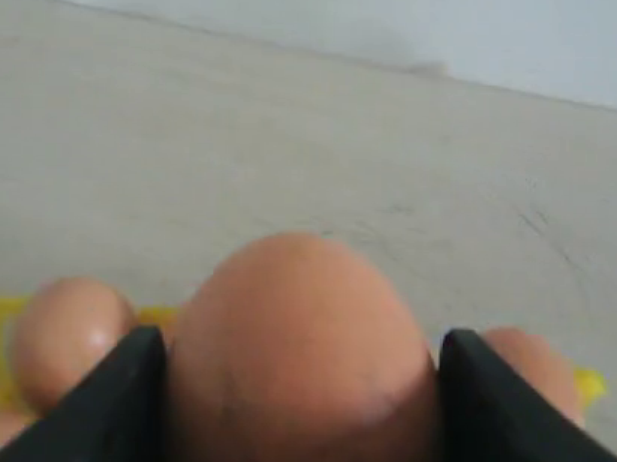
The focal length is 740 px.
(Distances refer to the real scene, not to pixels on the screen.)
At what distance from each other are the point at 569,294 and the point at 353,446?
261 mm

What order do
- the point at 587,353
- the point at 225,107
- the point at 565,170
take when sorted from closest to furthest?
1. the point at 587,353
2. the point at 565,170
3. the point at 225,107

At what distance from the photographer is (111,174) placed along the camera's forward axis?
0.382 meters

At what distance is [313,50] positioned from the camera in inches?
17.99

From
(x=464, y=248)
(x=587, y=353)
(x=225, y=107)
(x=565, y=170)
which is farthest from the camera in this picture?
(x=225, y=107)

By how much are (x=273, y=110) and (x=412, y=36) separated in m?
0.092

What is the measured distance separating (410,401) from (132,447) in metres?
0.036

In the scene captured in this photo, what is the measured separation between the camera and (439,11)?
40.9 cm

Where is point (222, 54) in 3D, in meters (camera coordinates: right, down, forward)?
(-0.053, -0.110, 0.455)

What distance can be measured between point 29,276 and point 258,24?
8.48 inches

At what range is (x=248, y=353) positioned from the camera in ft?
0.309

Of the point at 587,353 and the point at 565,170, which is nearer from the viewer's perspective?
the point at 587,353

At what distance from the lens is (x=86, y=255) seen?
0.345m

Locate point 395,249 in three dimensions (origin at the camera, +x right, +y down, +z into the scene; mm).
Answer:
(41, 9, 346)

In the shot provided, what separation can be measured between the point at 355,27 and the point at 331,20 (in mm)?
15

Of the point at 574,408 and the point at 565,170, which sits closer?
the point at 574,408

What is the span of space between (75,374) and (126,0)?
32.2 centimetres

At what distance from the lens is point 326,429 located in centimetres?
8.9

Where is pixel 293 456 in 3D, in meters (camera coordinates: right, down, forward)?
(-0.002, 0.026, 0.089)

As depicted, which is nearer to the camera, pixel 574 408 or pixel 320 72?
pixel 574 408

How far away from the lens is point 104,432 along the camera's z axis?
87mm

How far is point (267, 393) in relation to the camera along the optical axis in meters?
0.091

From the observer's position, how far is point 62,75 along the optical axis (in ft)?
1.445
